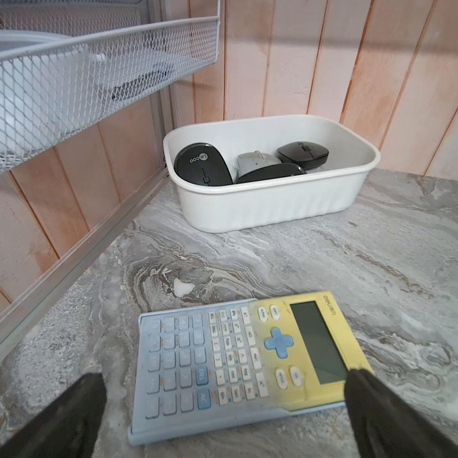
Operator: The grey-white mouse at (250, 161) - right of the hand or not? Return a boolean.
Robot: True
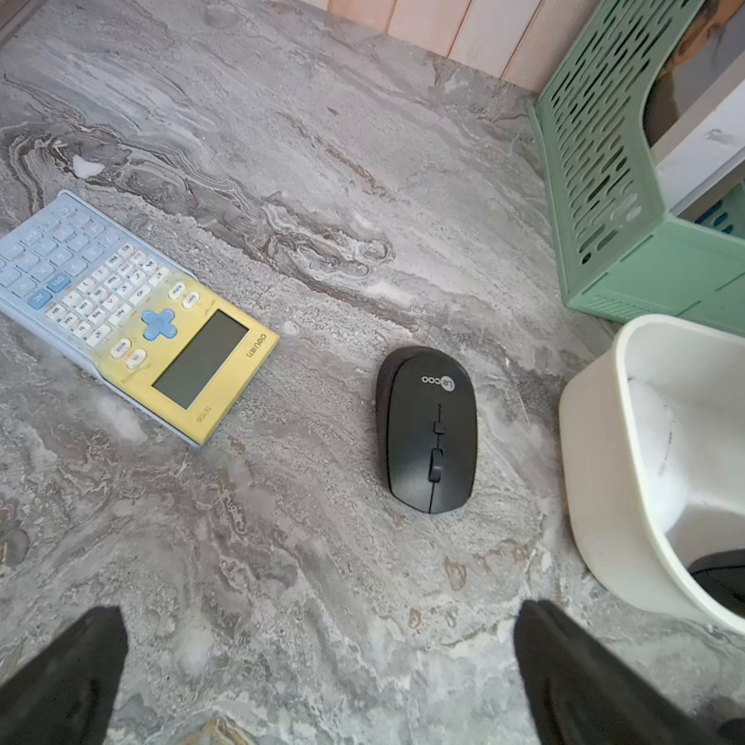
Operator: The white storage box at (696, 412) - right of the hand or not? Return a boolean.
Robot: True
